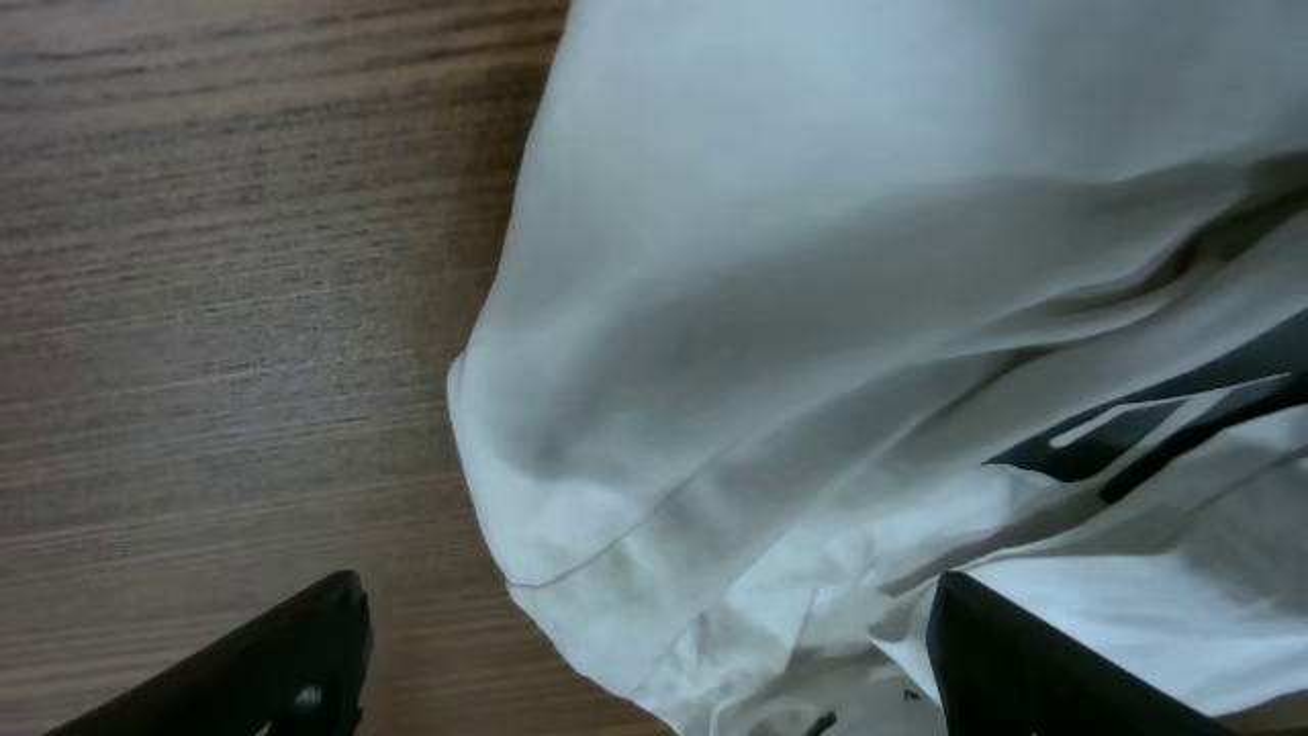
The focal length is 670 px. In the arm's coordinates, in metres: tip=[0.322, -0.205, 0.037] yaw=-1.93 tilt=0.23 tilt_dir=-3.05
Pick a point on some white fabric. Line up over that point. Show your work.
White fabric: pixel (869, 197)
Going straight down, the gripper lands at: (627, 387)
Offset right in the picture ≈ 0.042 m
Offset up in the picture ≈ 0.039 m
Picture right, in the arm's axes = (cos(yaw), sin(yaw)) = (cos(-1.93), sin(-1.93)) = (-0.352, -0.936)
Picture up, in the arm's axes = (-sin(yaw), cos(yaw)) = (0.936, -0.352)
Move = offset right × picture right + offset up × picture up = 0.042 × (-0.352, -0.936) + 0.039 × (0.936, -0.352) = (0.022, -0.053) m
New position = tip + move = (0.322, -0.205) + (0.022, -0.053) = (0.344, -0.258) m
Distance to move = √(0.022² + (-0.053)²) = 0.057 m
Lined up before the move (within 0.02 m)? 0.057 ≥ 0.02, so no
